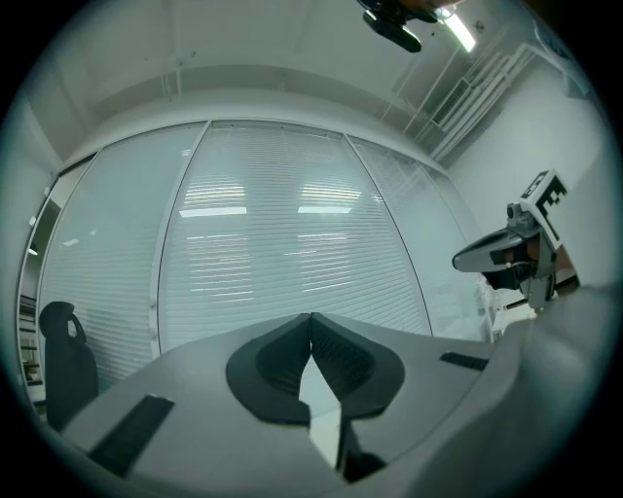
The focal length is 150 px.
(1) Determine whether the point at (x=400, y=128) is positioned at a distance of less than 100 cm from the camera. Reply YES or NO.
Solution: NO.
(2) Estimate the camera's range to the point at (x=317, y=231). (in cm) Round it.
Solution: Around 63 cm.
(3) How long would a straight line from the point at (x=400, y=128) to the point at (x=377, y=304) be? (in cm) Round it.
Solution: Around 333 cm.
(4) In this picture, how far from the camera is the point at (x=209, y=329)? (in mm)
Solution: Around 369 mm.
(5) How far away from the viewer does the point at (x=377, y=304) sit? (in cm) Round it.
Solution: Around 56 cm.
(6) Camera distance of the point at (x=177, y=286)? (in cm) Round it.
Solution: Around 38 cm.
